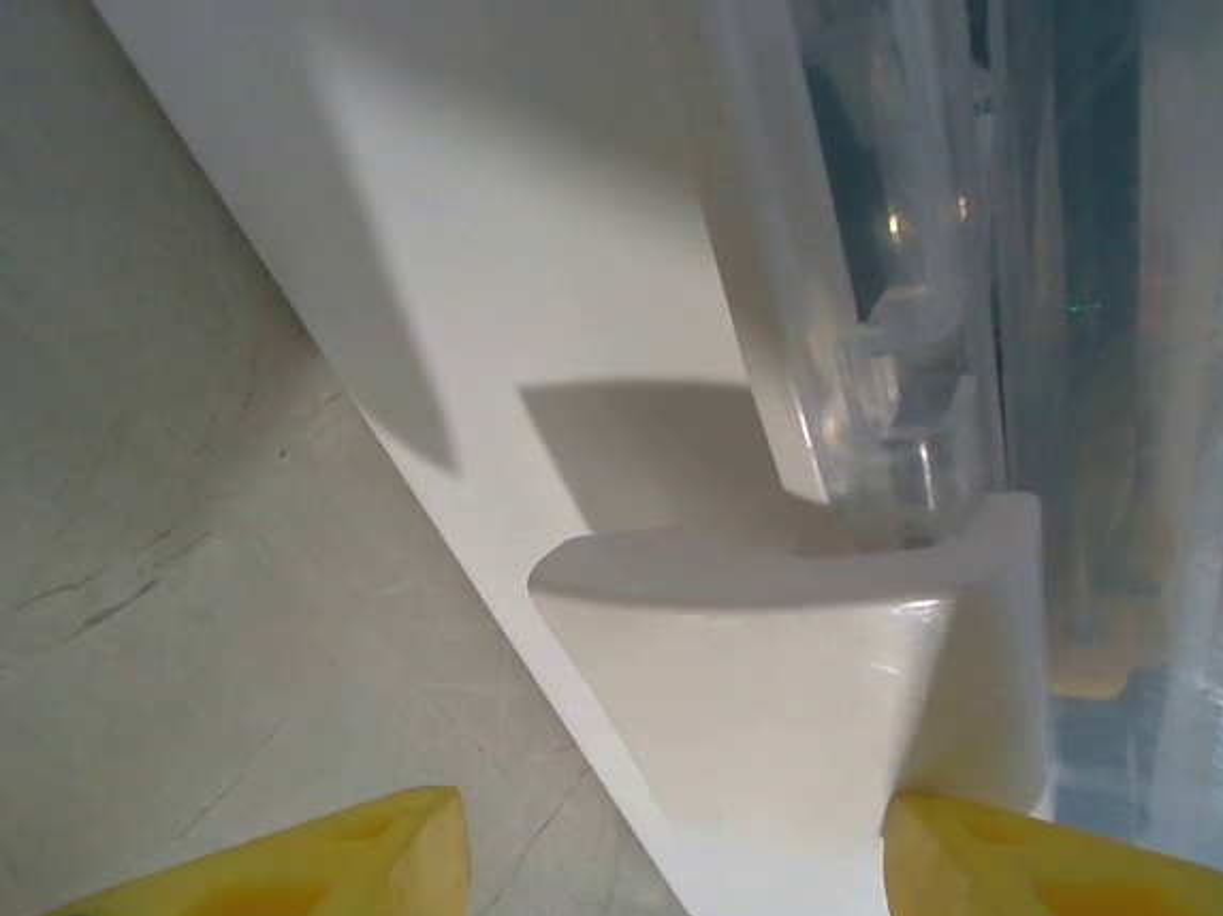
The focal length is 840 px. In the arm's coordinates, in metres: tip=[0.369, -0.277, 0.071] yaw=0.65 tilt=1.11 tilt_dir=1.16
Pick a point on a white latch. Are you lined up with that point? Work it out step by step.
White latch: pixel (790, 684)
Spot straight below the gripper: (678, 832)
Offset right in the picture ~ -0.005 m (as if seen from straight overhead; perspective puts the point's pixel right of the landing spot)
Offset up in the picture ~ 0.019 m
Picture right, in the arm's axes = (cos(yaw), sin(yaw)) = (cos(0.65), sin(0.65)) = (0.796, 0.605)
Picture up, in the arm's axes = (-sin(yaw), cos(yaw)) = (-0.605, 0.796)
Move = offset right * picture right + offset up * picture up = -0.005 * (0.796, 0.605) + 0.019 * (-0.605, 0.796) = (-0.015, 0.012) m
New position = tip + move = (0.369, -0.277) + (-0.015, 0.012) = (0.354, -0.265) m
Distance to move = sqrt((-0.015)**2 + 0.012**2) = 0.019 m
Lined up (within 0.02 m)? 0.019 < 0.02, so yes
